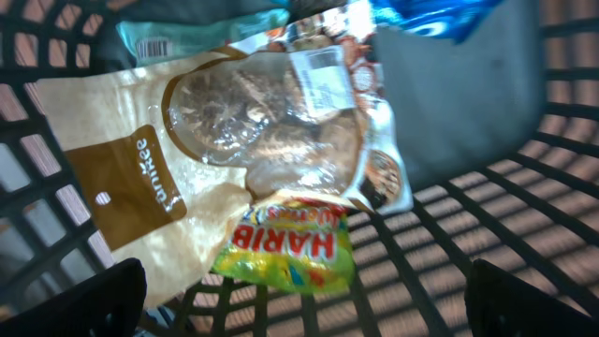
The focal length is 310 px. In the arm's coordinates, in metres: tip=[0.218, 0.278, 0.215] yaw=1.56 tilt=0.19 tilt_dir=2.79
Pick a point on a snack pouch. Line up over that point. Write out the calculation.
Snack pouch: pixel (285, 252)
Where the gripper would land: (288, 162)
Gap right in the picture ≈ -0.001 m
Gap up in the picture ≈ -0.072 m
Picture right, in the arm's axes = (cos(yaw), sin(yaw)) = (cos(1.56), sin(1.56)) = (0.011, 1.000)
Picture up, in the arm's axes = (-sin(yaw), cos(yaw)) = (-1.000, 0.011)
Move = gap right × picture right + gap up × picture up = -0.001 × (0.011, 1.000) + (-0.072) × (-1.000, 0.011) = (0.072, -0.002) m
Target = tip + move = (0.218, 0.278) + (0.072, -0.002) = (0.290, 0.276) m
Length of the move = √(0.072² + (-0.002)²) = 0.072 m
Already lined up (within 0.02 m)? 0.072 ≥ 0.02, so no
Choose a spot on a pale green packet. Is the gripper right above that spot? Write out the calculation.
Pale green packet: pixel (159, 42)
Where the gripper would land: (288, 162)
Gap right in the picture ≈ -0.094 m
Gap up in the picture ≈ 0.085 m
Picture right, in the arm's axes = (cos(yaw), sin(yaw)) = (cos(1.56), sin(1.56)) = (0.011, 1.000)
Picture up, in the arm's axes = (-sin(yaw), cos(yaw)) = (-1.000, 0.011)
Move = gap right × picture right + gap up × picture up = -0.094 × (0.011, 1.000) + 0.085 × (-1.000, 0.011) = (-0.086, -0.093) m
Target = tip + move = (0.218, 0.278) + (-0.086, -0.093) = (0.132, 0.185) m
Length of the move = √((-0.086)² + (-0.093)²) = 0.127 m
Lined up (within 0.02 m)? 0.127 ≥ 0.02, so no
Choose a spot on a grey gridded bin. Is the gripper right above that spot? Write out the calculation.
Grey gridded bin: pixel (506, 210)
Where the gripper would land: (288, 162)
Gap right in the picture ≈ 0.163 m
Gap up in the picture ≈ -0.031 m
Picture right, in the arm's axes = (cos(yaw), sin(yaw)) = (cos(1.56), sin(1.56)) = (0.011, 1.000)
Picture up, in the arm's axes = (-sin(yaw), cos(yaw)) = (-1.000, 0.011)
Move = gap right × picture right + gap up × picture up = 0.163 × (0.011, 1.000) + (-0.031) × (-1.000, 0.011) = (0.033, 0.163) m
Target = tip + move = (0.218, 0.278) + (0.033, 0.163) = (0.251, 0.441) m
Length of the move = √(0.033² + 0.163²) = 0.166 m
Lined up (within 0.02 m)? 0.166 ≥ 0.02, so no
